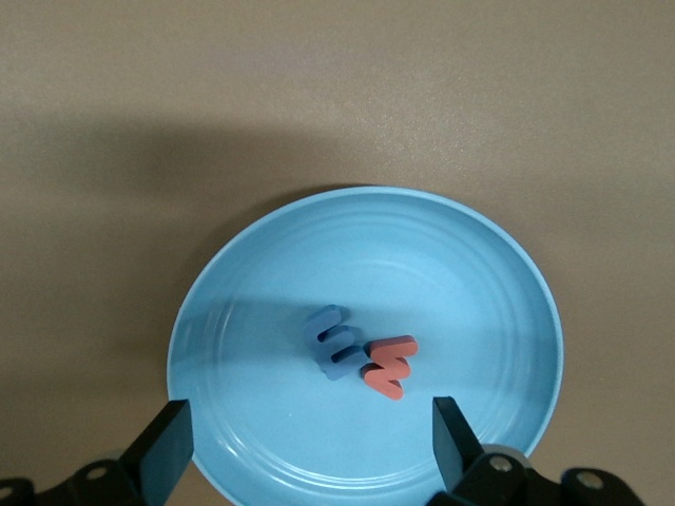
**Question:** Tell me the distance between the camera and pixel <628, 24>.
**Answer:** Approximately 19.0 centimetres.

**Question:** What's the range from the camera to the blue plate @ <476, 274>?
**Answer:** 20.8 centimetres, roughly.

**Question:** I'd like to know the distance between the blue plate @ <476, 274> and the blue letter @ <334, 344>.
**Answer:** Just about 8.1 centimetres.

**Question:** I'd like the distance from the camera to the blue letter @ <334, 344>.
**Answer:** I'd say 21.0 centimetres.

**Question:** Depth to the red letter @ <388, 366>, please.
**Answer:** Looks like 21.4 centimetres.

